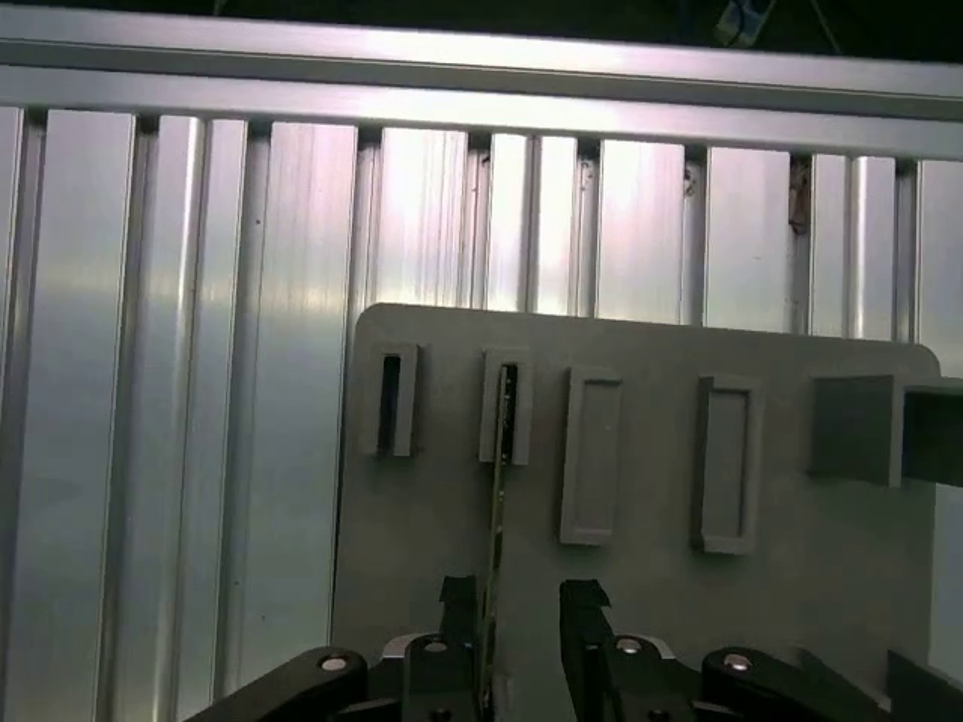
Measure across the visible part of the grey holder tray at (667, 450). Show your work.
Actual size ~ 20.6 cm
Edge pixels: (340, 504), (930, 546)
Size in pixels = sqrt((930 - 340)**2 + (546 - 504)**2) = 591 px
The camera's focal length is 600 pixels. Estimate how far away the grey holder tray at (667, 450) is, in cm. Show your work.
Distance from the camera = focal length * actual size / size in pixels = 600 * 20.6 / 591 = 20.9 cm
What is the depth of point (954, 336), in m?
0.218
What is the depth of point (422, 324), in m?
0.204
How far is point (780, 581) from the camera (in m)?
0.204
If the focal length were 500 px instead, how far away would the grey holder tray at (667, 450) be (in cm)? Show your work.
Distance from the camera = focal length * actual size / size in pixels = 500 * 20.6 / 591 = 17.4 cm
